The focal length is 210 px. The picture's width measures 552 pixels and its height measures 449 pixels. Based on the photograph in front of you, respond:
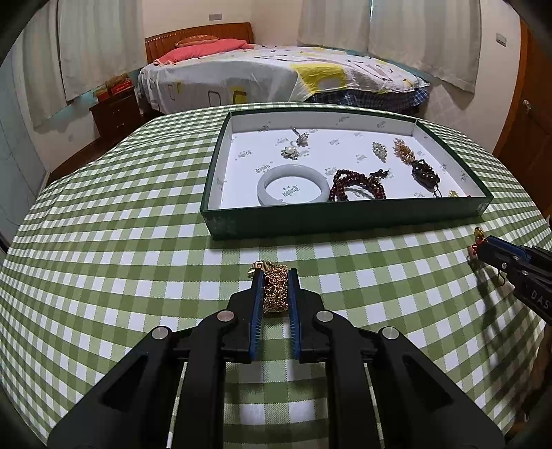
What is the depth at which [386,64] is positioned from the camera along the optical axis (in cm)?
106.2

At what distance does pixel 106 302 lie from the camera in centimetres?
12.6

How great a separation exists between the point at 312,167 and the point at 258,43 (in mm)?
2843

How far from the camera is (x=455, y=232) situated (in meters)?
0.170

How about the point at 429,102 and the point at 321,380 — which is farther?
the point at 429,102

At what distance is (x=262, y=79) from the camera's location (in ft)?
1.661

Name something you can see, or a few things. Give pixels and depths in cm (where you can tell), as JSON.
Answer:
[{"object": "tray", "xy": [345, 221], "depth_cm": 16.5}, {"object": "green-checked table", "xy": [121, 225], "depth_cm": 18.4}, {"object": "bunched gold chain bracelet", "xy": [275, 292]}]

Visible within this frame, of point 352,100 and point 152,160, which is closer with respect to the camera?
point 152,160

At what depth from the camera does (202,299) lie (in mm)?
137

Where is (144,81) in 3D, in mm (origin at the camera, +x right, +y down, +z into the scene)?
(-1213, -1299, 1344)

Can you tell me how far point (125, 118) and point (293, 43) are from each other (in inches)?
74.31

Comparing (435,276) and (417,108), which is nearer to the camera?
(435,276)

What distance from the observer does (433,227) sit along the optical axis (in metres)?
0.176

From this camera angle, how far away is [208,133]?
0.314 m

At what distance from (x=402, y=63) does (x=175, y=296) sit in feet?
6.188

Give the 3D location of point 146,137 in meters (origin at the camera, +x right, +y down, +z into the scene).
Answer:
(-0.279, -0.183, 0.367)

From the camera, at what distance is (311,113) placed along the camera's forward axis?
29.1cm

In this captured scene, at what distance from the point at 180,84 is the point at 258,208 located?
1133 mm
